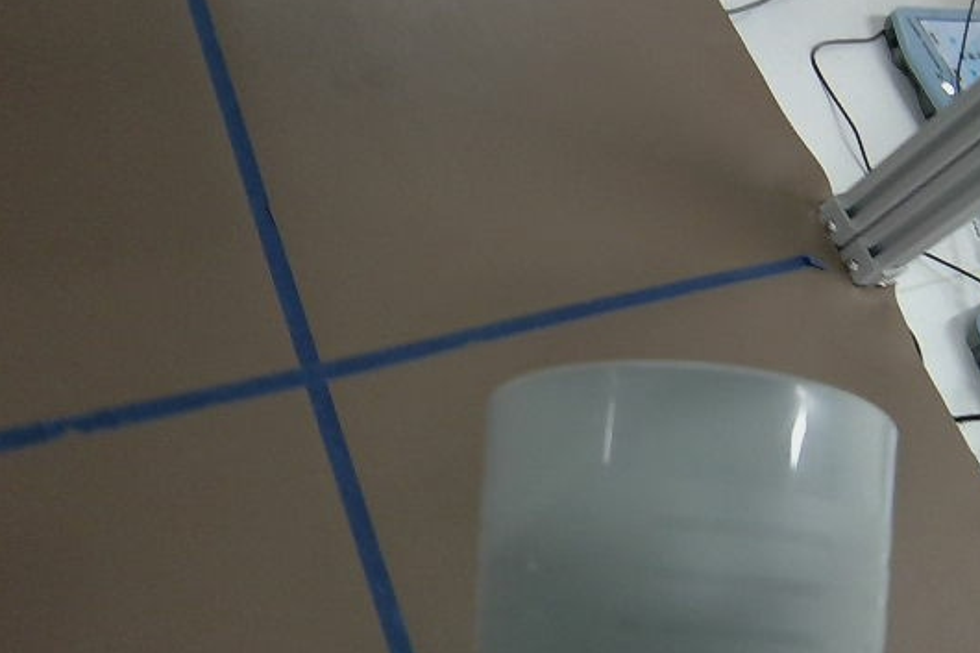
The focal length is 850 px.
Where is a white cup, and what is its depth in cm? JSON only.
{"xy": [686, 535], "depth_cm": 11.4}
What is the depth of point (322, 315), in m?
0.43
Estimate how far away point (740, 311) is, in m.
0.55
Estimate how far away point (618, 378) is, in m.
0.12
